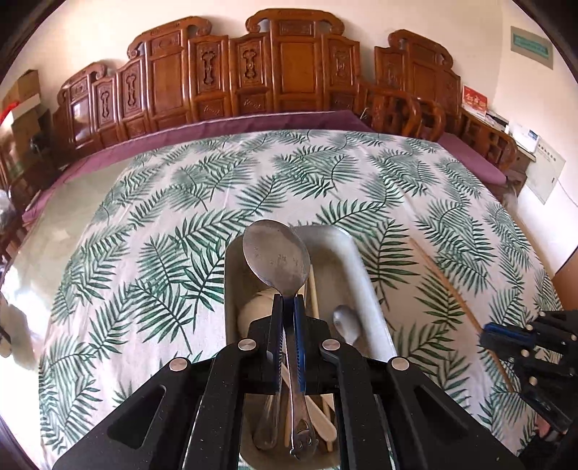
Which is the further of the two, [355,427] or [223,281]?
[223,281]

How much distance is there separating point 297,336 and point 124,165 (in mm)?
652

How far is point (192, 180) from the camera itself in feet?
1.25

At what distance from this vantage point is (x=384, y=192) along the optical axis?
35.6cm

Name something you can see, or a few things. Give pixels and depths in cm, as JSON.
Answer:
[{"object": "metal spoon", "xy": [276, 253], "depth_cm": 13.0}]

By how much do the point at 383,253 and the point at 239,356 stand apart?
0.793 feet

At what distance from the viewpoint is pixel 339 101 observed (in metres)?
1.01

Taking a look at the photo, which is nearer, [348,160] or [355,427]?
[355,427]

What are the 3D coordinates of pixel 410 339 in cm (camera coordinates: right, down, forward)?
(12.7, 9.7, 19.3)

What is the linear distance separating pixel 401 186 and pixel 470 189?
0.770 ft

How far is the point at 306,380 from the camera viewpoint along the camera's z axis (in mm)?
67

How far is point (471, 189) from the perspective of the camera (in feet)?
1.31

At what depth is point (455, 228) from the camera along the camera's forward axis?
0.30 meters

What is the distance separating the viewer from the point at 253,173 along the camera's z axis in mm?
389

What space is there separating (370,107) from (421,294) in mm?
1022

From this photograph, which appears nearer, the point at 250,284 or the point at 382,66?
the point at 250,284

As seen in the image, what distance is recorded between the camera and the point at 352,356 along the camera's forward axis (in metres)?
0.07

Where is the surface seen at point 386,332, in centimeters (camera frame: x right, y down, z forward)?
(7.5, 6.6, 14.9)
